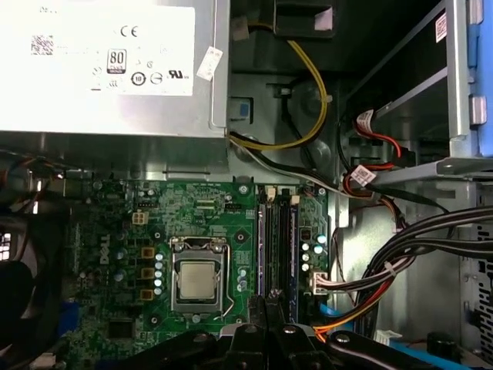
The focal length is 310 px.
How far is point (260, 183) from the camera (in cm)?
28.3
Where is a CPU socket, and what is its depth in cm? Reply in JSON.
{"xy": [199, 261], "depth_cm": 27.0}
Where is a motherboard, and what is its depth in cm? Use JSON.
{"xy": [168, 258], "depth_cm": 27.3}
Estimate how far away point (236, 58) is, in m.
0.268
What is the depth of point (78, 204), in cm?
27.3
